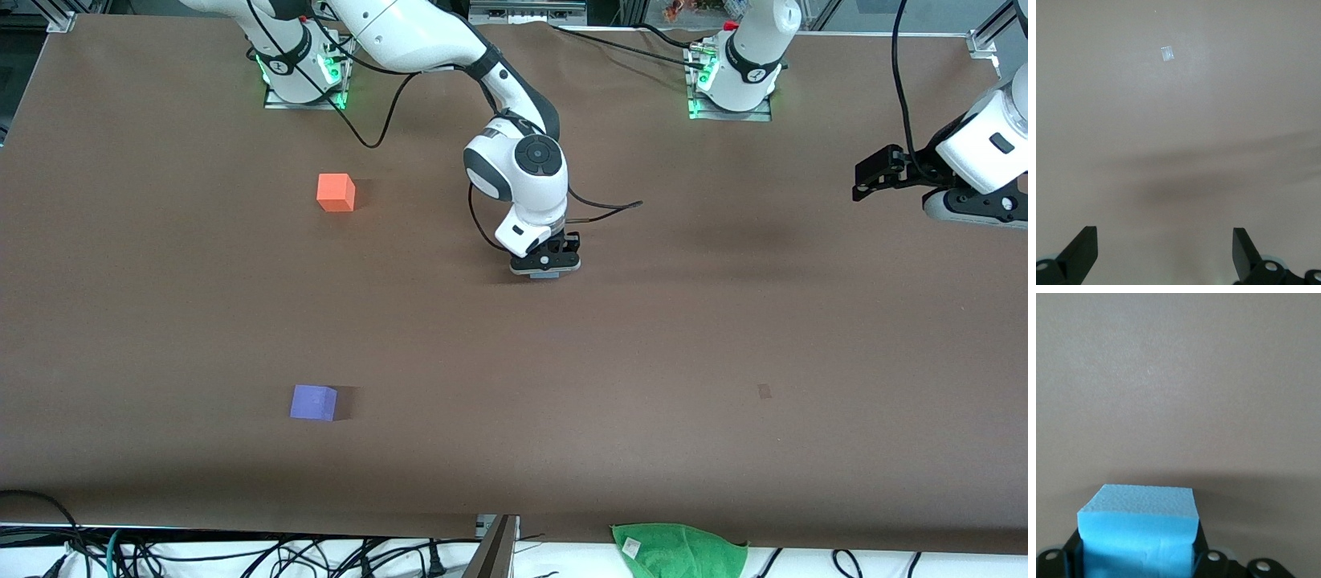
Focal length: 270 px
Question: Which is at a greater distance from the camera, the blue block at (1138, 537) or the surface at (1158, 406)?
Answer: the surface at (1158, 406)

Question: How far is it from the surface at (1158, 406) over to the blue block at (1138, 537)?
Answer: 89 mm

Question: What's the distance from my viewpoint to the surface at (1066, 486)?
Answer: 184 mm

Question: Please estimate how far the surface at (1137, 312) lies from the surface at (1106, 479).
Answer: 116 mm

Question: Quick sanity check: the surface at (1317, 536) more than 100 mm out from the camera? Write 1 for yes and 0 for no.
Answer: 1

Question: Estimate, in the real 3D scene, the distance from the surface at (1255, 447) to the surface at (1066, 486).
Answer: 133 mm

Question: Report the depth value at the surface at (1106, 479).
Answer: 184 mm

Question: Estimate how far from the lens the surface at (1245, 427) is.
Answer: 183 mm

